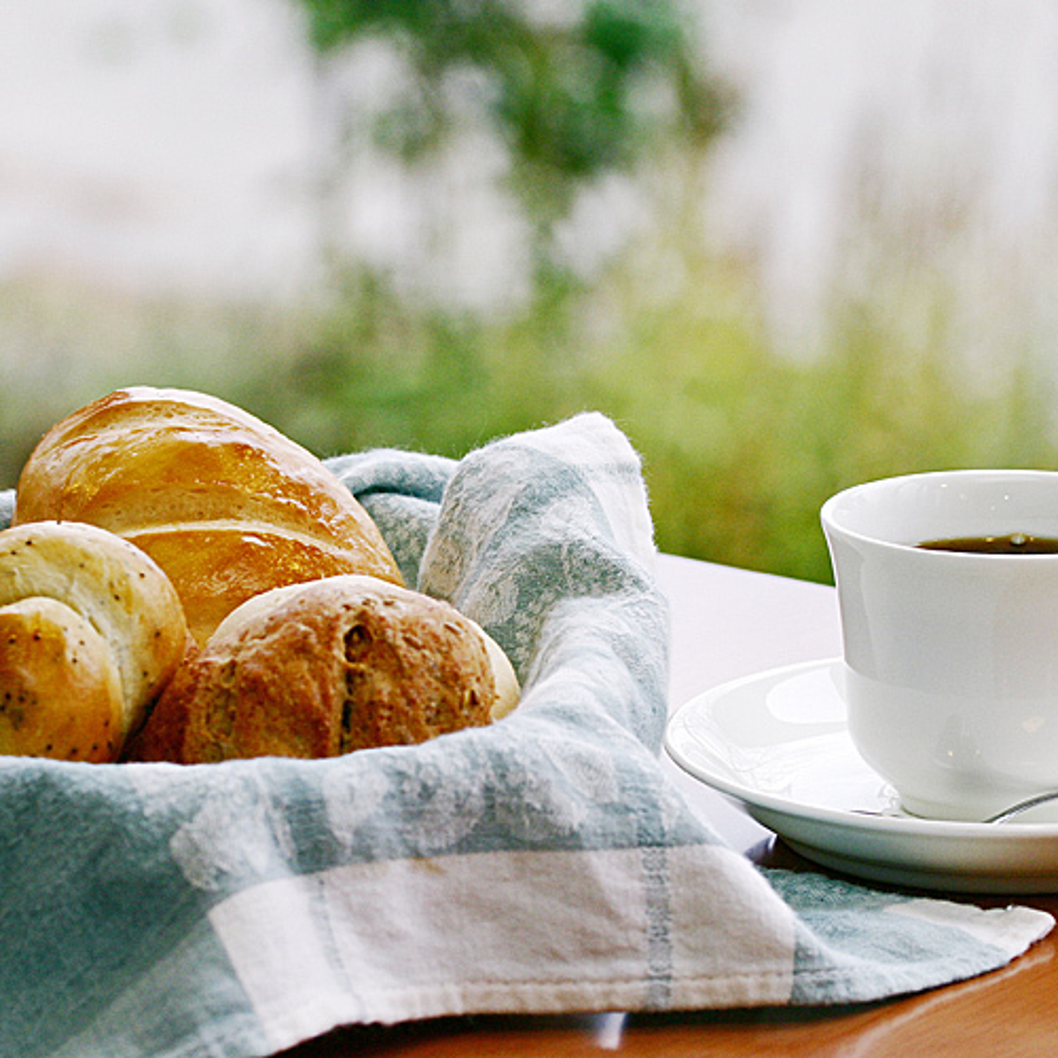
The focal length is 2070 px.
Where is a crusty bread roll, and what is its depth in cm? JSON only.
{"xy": [331, 678], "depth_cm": 51.2}
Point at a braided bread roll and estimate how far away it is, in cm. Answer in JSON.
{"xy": [202, 498], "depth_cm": 65.4}
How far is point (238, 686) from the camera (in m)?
0.515
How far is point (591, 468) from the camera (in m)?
0.687
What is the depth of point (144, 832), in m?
0.459
